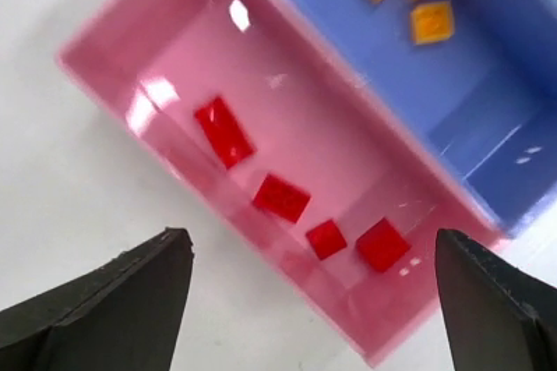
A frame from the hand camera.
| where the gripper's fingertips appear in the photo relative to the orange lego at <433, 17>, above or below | Below. |
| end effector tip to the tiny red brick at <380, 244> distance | 13.2 centimetres. |
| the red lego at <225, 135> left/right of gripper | Left. |
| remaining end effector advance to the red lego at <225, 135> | 10.4 centimetres. |
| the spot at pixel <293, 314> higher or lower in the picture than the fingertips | Lower. |
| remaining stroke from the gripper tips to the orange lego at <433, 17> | 15.1 centimetres. |
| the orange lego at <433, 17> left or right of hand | Right. |
